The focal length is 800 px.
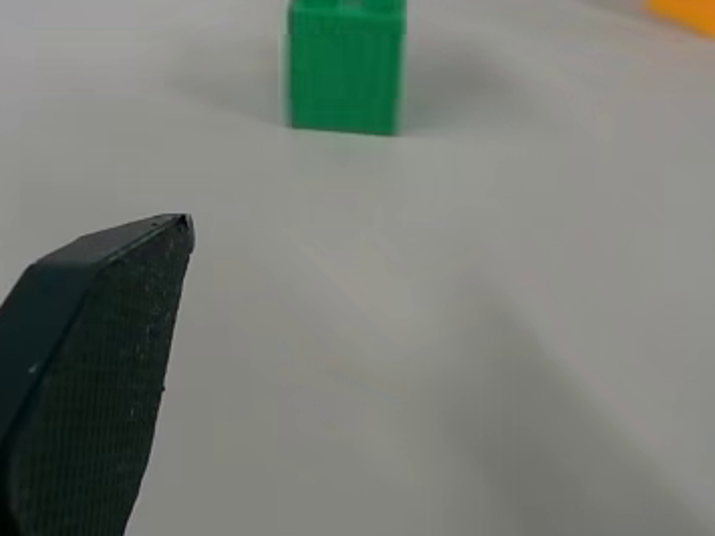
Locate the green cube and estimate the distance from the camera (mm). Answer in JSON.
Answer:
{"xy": [349, 43], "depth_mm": 201}

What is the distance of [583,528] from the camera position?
127 millimetres

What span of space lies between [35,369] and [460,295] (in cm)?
11.2

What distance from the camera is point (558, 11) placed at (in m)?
0.266

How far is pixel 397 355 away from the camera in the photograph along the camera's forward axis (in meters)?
0.154

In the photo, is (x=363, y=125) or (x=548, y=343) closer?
(x=548, y=343)

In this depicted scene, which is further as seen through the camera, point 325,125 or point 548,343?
point 325,125

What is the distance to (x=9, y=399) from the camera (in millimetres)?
63

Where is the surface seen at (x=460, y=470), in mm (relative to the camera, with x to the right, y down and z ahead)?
(17, 34, 137)

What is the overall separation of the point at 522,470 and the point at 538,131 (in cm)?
10.6

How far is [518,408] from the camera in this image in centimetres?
14.6

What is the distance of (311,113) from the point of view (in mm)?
211

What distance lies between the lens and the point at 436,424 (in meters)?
0.143

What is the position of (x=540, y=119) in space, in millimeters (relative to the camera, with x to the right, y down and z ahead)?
(51, -41, 216)

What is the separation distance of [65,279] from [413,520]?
0.248 ft

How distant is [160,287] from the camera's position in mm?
95
